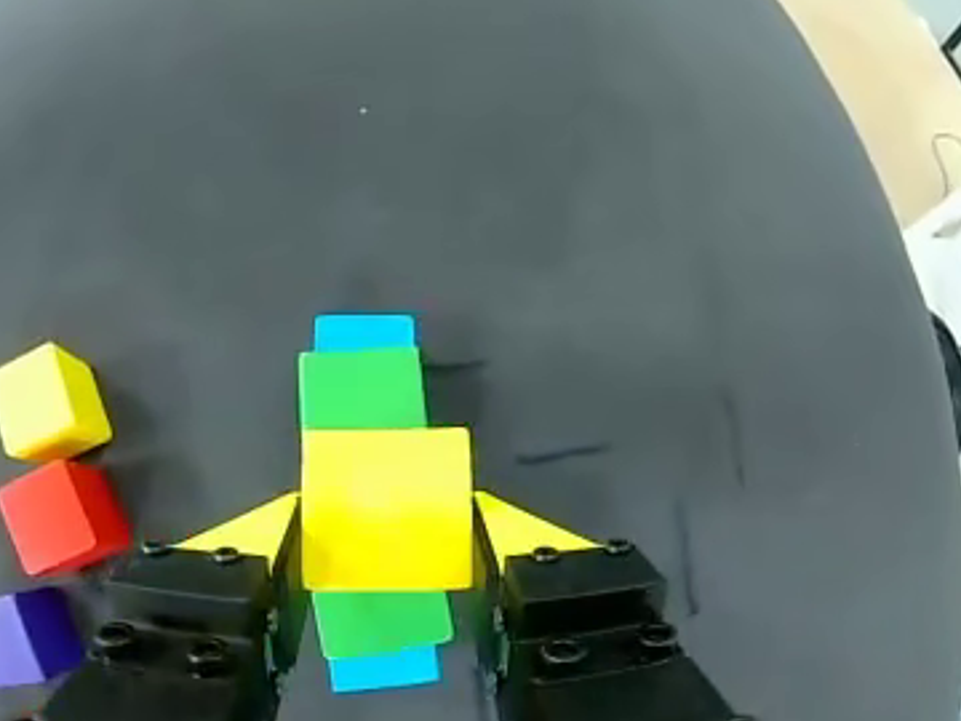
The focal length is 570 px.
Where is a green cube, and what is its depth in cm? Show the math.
Position in the image: (351, 388)
Edge pixels: (300, 388), (423, 388)
Span in pixels = 423 - 300 = 123 px
Actual span: about 2.9 cm
Distance from the camera = focal length * actual span / span in pixels = 570 * 2.9 / 123 = 13.4 cm
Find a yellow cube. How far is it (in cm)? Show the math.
Position in the image: (385, 495)
Edge pixels: (302, 510), (471, 510)
Span in pixels = 471 - 302 = 169 px
Actual span: about 3.0 cm
Distance from the camera = focal length * actual span / span in pixels = 570 * 3.0 / 169 = 10.1 cm
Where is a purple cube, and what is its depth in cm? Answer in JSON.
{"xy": [25, 642], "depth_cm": 12.0}
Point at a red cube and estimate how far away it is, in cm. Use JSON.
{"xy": [60, 508], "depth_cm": 13.9}
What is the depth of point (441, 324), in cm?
20.4
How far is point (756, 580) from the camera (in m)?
0.171
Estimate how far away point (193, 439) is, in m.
0.180
